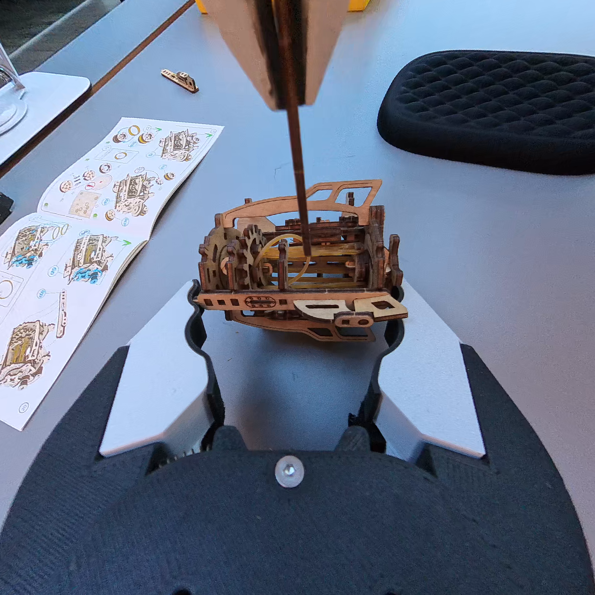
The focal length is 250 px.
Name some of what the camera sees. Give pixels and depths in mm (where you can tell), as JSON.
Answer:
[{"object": "wooden model", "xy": [299, 257]}, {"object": "grey counter", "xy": [482, 257], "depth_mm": 167}]

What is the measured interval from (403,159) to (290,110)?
0.622ft

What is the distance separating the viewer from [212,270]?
4.39 inches

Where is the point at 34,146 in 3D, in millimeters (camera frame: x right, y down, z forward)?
(-325, -187, 309)

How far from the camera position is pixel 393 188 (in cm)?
20.2

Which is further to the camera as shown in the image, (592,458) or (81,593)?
(592,458)

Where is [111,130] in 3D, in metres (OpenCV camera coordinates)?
(-0.220, -0.197, 0.295)

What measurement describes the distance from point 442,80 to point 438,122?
6.1 centimetres

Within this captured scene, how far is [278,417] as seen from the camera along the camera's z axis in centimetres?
14.4

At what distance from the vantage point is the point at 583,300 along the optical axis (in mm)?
147

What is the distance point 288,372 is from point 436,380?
3.78 inches

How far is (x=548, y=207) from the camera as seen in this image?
175 mm

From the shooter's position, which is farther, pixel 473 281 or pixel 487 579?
pixel 473 281

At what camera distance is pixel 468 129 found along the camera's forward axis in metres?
0.190

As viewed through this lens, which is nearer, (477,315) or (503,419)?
(503,419)

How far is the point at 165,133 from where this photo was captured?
0.277 m

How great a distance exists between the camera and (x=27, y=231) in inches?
9.03

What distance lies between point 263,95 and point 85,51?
59.1 centimetres
